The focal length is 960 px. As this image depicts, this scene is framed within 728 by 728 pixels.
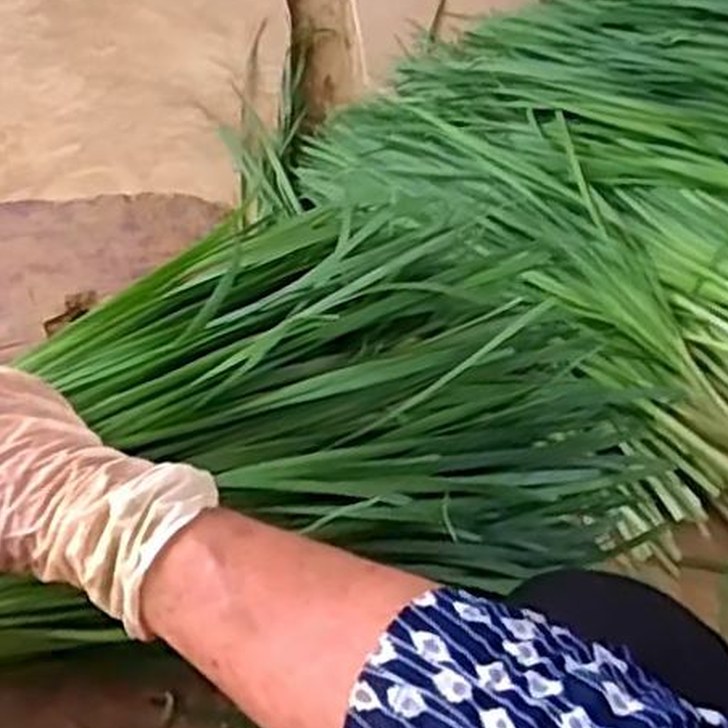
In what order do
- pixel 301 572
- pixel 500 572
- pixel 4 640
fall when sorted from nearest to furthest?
pixel 301 572 < pixel 4 640 < pixel 500 572

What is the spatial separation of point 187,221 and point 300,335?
19.6cm

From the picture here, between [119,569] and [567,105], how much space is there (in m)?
0.78

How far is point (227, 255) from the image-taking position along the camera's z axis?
1.798 feet

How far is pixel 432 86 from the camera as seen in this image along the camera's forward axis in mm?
1122

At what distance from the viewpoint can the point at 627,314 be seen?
2.843 ft

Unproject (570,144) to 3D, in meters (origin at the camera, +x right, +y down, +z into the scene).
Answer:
(0.203, -0.218, 0.950)

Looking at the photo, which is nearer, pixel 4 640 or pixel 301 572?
pixel 301 572

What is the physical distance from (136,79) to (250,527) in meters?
0.87

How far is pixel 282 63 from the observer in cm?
115.8

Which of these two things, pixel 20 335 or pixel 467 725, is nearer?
pixel 467 725

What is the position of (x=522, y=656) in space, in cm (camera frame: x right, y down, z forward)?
(4.9, 9.0, 32.8)

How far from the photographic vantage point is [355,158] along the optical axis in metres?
1.05

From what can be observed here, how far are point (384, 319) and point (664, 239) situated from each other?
1.399 feet

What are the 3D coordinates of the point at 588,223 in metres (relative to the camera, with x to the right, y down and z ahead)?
(0.206, -0.132, 0.903)

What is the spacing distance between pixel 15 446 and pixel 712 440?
640 mm

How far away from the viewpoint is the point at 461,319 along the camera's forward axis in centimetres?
59.2

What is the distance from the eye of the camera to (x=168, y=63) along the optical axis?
1132 millimetres

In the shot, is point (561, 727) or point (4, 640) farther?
point (4, 640)

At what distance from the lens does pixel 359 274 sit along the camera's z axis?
55.4cm

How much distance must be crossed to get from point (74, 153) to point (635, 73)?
621 mm

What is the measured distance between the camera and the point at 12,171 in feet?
3.33

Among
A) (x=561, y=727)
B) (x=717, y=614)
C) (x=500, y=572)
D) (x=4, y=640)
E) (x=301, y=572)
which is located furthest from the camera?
(x=717, y=614)
